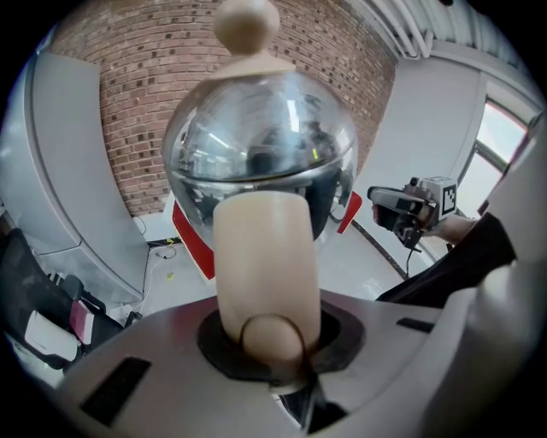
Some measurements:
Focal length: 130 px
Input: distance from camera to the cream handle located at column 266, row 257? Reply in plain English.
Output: Close to 6.2 centimeters.
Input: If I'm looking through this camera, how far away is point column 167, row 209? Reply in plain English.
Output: Roughly 42.8 centimeters from the viewpoint.
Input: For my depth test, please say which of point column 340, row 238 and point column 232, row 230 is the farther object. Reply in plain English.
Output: Point column 340, row 238 is deeper.
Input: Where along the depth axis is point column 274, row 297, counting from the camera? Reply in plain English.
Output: Depth: 5.8 centimeters.
